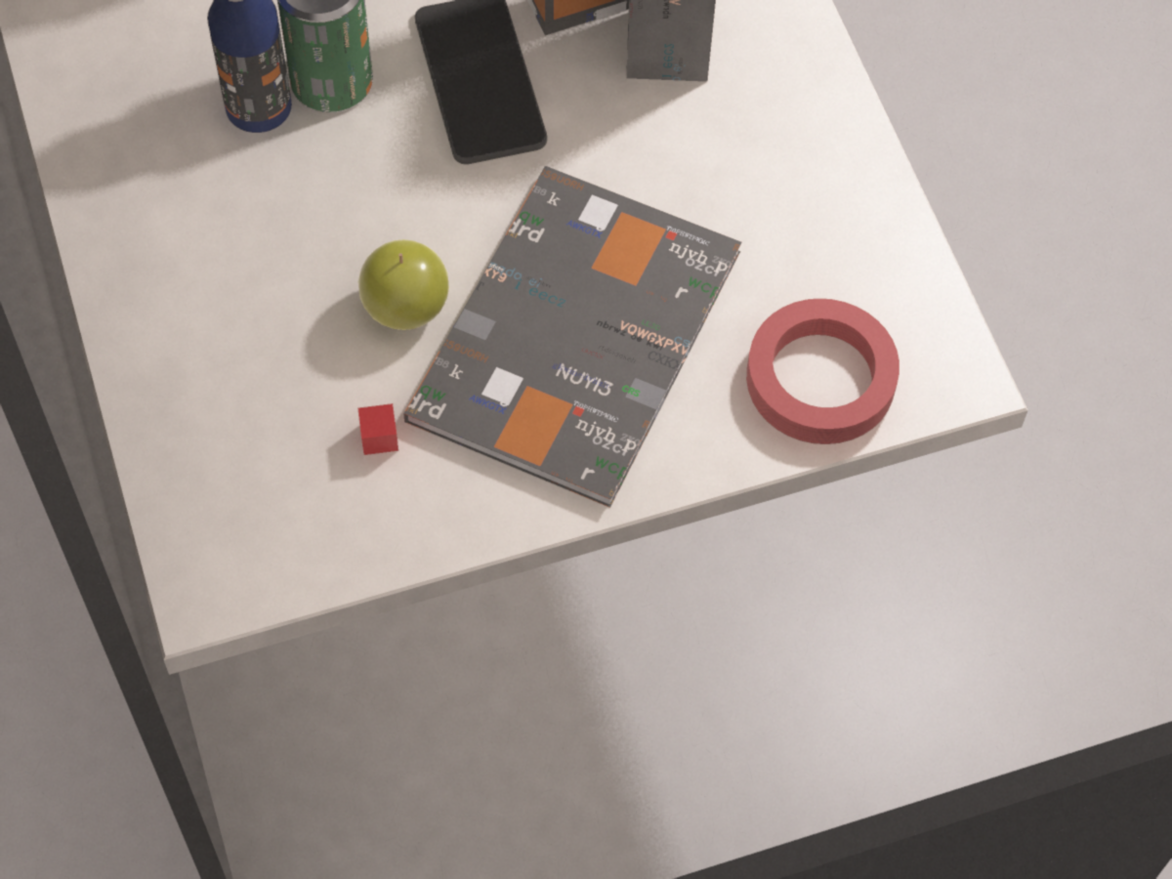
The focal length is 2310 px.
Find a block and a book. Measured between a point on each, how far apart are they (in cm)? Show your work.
Block: at (378, 429), depth ~ 167.1 cm
Book: at (574, 335), depth ~ 172.5 cm
Difference across the image ~ 15.8 cm
Depth difference = 172.5 - 167.1 = 5.4 cm
Straight-line distance = sqrt(difference across the image**2 + depth difference**2) = sqrt(15.8**2 + 5.4**2) = 16.7 cm
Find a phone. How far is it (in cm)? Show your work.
Location: (480, 79)
Edge pixels: (434, 91), (525, 65)
Size in the image = sqrt((525 - 434)**2 + (91 - 65)**2) = 95 px
Physical size ~ 7.6 cm
Distance from the camera = focal length * physical size / size in the image = 2310 * 7.6 / 95 = 184.8 cm
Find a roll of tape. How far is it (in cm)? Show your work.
Location: (840, 327)
Edge pixels: (749, 356), (896, 385)
Size in the image = sqrt((896 - 749)**2 + (385 - 356)**2) = 150 px
Physical size ~ 11.0 cm
Distance from the camera = focal length * physical size / size in the image = 2310 * 11.0 / 150 = 169.4 cm
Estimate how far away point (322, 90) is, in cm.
180.5
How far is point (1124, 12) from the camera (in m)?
2.675
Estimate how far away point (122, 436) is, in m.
1.695
